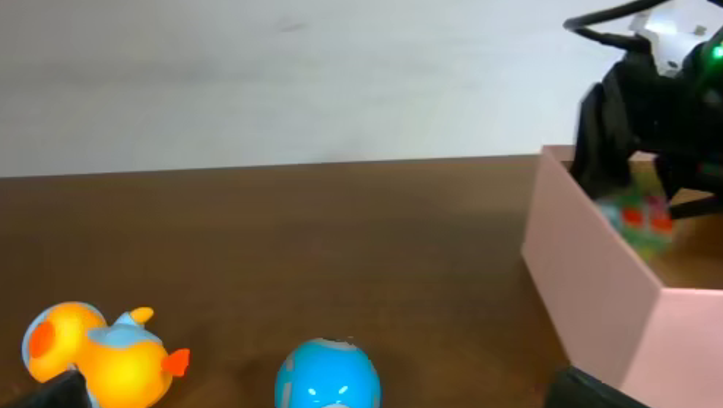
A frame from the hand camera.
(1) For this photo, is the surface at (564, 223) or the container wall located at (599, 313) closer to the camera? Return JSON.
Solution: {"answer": "container wall located at (599, 313)"}
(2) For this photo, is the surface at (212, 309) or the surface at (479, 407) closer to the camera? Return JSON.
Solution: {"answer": "surface at (479, 407)"}
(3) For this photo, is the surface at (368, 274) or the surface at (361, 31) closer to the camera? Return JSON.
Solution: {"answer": "surface at (368, 274)"}
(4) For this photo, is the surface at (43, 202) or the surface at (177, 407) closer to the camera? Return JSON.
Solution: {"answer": "surface at (177, 407)"}
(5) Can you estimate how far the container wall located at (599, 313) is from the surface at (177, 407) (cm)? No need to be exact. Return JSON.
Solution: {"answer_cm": 26}
